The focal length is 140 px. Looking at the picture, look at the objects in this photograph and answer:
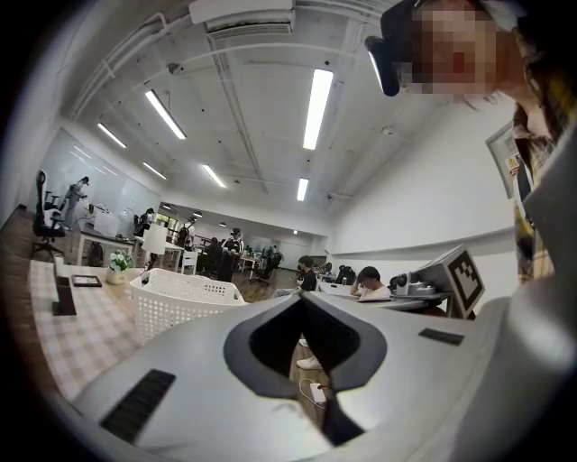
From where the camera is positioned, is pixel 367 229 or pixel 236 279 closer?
pixel 367 229

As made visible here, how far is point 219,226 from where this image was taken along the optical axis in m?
5.073

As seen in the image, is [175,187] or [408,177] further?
[175,187]

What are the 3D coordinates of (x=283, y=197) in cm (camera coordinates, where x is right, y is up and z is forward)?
(-58.4, 113.3, 516.7)

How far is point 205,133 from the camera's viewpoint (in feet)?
8.376

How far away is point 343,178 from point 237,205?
385.9cm

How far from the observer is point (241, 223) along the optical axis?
523.5cm

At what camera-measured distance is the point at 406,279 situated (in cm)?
14.4

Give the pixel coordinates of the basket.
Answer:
(179,305)

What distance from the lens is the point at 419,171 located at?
1.492m

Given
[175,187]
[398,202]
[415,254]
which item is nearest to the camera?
[415,254]

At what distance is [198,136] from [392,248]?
4.890 m

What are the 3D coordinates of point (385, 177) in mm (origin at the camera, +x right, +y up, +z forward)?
(1739, 985, 2373)

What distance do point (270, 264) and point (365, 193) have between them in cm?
361.3

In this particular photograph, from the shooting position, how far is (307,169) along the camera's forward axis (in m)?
3.358

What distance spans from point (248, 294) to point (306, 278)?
1775mm

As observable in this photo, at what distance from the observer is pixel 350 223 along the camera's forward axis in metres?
3.690

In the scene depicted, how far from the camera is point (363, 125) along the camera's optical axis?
1812 millimetres
